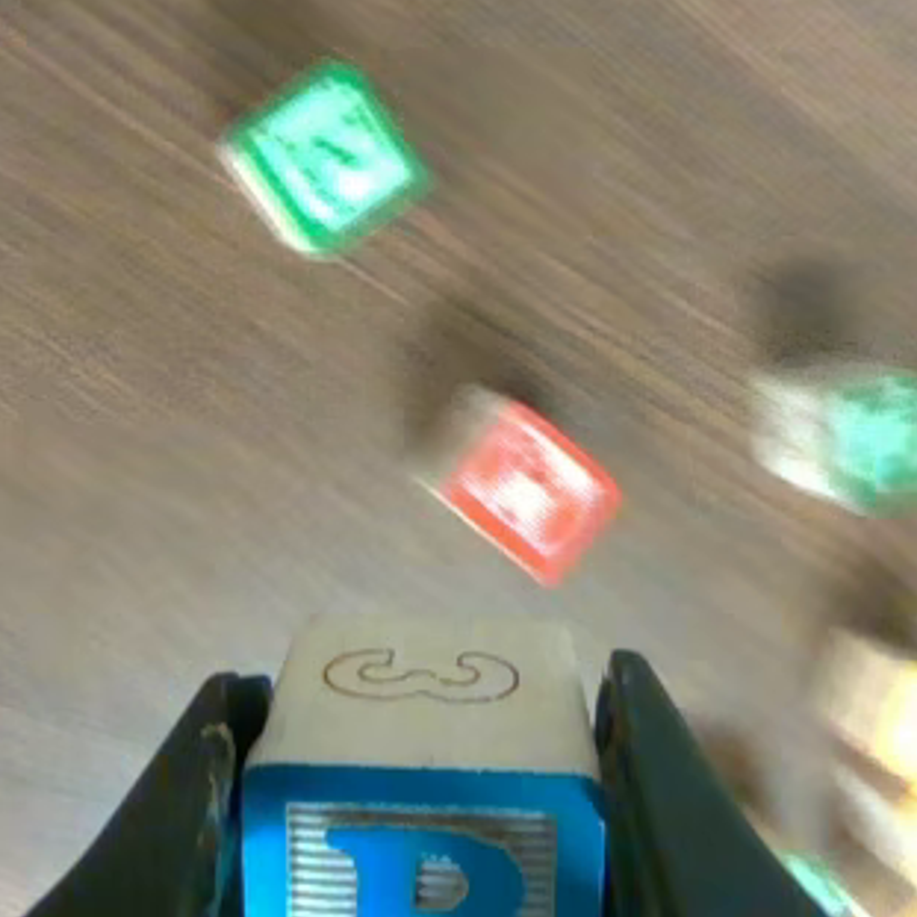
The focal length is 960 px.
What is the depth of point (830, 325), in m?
0.27
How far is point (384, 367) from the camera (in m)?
0.24
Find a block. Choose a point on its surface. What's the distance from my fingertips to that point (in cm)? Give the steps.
Where the fingertips would meet: pixel (396, 730), depth ≈ 9.5 cm
Block: pixel (420, 785), depth ≈ 7.7 cm
Forward = object depth - fingertip depth = 7.7 - 9.5 = -1.8 cm
Right of the fingertips ≈ 0.2 cm
Down from the fingertips ≈ -0.2 cm
Distance = sqrt(forward^2 + right^2 + down^2) = sqrt((-1.8)^2 + 0.2^2 + (-0.2)^2) = 1.8 cm
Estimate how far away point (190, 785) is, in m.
0.07
